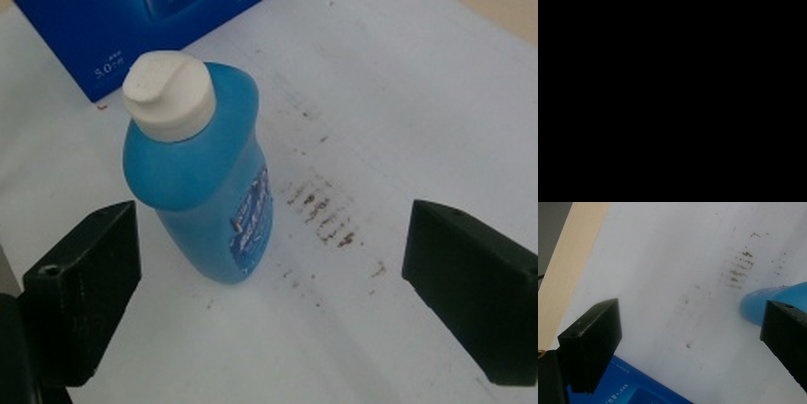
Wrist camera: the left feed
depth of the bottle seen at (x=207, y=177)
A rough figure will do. 0.14 m
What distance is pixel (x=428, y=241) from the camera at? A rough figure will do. 0.10 m
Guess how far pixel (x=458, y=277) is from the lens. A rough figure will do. 0.09 m
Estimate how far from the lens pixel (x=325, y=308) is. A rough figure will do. 0.28 m
